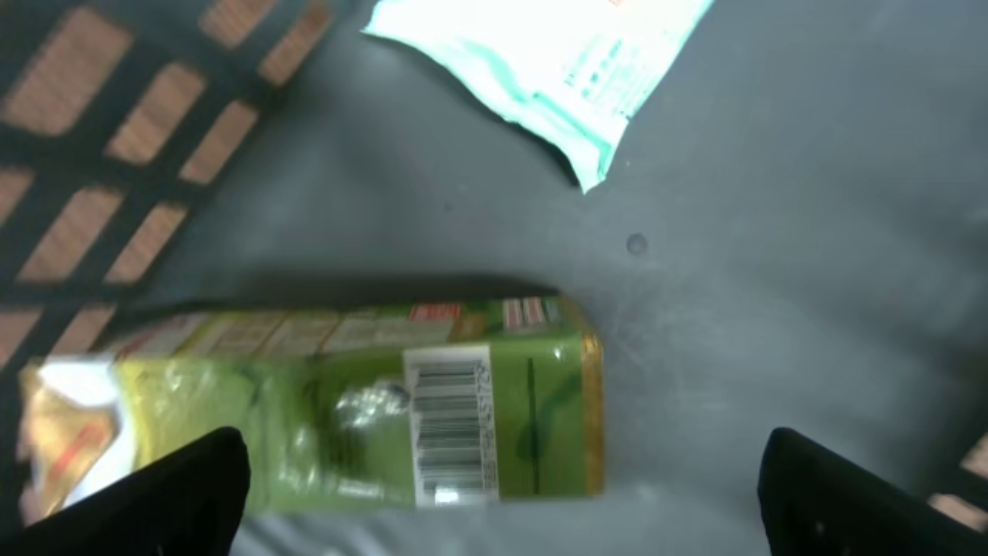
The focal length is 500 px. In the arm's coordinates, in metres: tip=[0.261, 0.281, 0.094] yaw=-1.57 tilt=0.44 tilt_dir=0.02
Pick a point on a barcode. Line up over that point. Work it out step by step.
Barcode: at (448, 371)
Where the gripper would land: (492, 426)
Gap right in the picture ≈ -0.010 m
Gap up in the picture ≈ 0.013 m
Picture right, in the arm's axes = (cos(yaw), sin(yaw)) = (cos(-1.57), sin(-1.57)) = (0.001, -1.000)
Picture up, in the arm's axes = (-sin(yaw), cos(yaw)) = (1.000, 0.001)
Move = gap right * picture right + gap up * picture up = -0.010 * (0.001, -1.000) + 0.013 * (1.000, 0.001) = (0.013, 0.010) m
Goal = tip + move = (0.261, 0.281) + (0.013, 0.010) = (0.274, 0.291) m
Length of the move = sqrt(0.013^2 + 0.010^2) = 0.016 m
Lined up already (within 0.02 m)? 0.016 < 0.02, so yes
